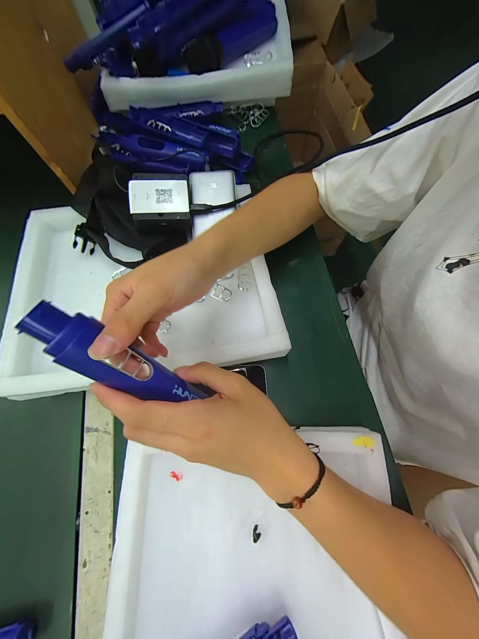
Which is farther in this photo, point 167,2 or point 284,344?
point 167,2

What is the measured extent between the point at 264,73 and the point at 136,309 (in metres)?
0.534

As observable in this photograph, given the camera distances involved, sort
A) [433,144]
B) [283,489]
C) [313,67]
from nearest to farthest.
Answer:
1. [283,489]
2. [433,144]
3. [313,67]

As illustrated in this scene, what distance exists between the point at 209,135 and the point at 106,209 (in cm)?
23.1

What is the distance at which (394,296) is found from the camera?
0.349 metres

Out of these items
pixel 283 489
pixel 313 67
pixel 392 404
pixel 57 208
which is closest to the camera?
pixel 283 489

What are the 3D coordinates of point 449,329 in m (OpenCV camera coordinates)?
(0.231, 0.010, 0.257)

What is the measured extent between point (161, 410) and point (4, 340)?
0.266 meters

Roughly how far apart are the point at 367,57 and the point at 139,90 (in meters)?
2.387

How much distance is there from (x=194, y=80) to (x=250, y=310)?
45.2 centimetres

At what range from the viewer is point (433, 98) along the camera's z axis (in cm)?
23.0

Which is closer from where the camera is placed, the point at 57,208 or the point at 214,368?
the point at 214,368

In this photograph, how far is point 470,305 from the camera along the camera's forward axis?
23.9 centimetres

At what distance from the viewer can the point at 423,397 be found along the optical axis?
36.8 cm

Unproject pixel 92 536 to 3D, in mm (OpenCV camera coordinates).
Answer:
(-175, 258, 277)

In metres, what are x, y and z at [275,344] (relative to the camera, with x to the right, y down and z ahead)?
(0.045, 0.031, 0.291)

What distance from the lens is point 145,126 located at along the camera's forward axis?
1.444ft

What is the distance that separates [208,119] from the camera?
1.485 feet

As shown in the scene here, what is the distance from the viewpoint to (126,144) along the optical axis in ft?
1.479

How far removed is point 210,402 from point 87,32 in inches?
33.95

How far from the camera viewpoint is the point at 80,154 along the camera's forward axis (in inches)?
17.67

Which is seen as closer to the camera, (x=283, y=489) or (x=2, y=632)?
(x=283, y=489)

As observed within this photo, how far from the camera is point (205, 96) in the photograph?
0.452m
